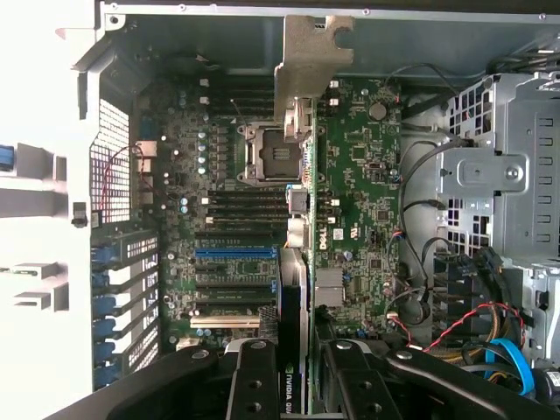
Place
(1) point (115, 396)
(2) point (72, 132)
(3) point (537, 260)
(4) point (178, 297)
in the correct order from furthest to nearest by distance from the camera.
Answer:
(4) point (178, 297) → (3) point (537, 260) → (2) point (72, 132) → (1) point (115, 396)

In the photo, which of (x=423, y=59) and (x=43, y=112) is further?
(x=43, y=112)

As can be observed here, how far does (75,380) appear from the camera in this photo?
0.842ft

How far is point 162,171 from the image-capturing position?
39.9 cm

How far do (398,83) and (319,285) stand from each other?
0.257m

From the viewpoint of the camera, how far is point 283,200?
0.405 meters

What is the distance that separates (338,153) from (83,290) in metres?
0.294

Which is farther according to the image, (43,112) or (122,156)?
(43,112)

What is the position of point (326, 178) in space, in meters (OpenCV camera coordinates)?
(0.056, -0.043, 0.409)

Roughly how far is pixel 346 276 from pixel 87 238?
10.91 inches

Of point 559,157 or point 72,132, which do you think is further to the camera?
point 559,157

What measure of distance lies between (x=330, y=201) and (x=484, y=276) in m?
0.173

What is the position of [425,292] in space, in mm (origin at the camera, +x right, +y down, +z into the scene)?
(161, 87, 377)

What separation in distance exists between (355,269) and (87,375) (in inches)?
11.37

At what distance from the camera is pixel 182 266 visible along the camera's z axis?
408mm

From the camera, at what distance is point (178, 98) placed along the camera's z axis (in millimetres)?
400

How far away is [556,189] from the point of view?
0.334 metres

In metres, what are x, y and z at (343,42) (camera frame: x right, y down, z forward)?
(0.060, -0.161, 0.320)

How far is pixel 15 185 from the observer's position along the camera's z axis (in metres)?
0.411

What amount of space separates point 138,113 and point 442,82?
1.176ft

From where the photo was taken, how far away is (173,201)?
15.89 inches

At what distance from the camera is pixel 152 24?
0.274 m

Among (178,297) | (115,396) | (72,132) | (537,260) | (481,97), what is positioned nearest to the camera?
(115,396)
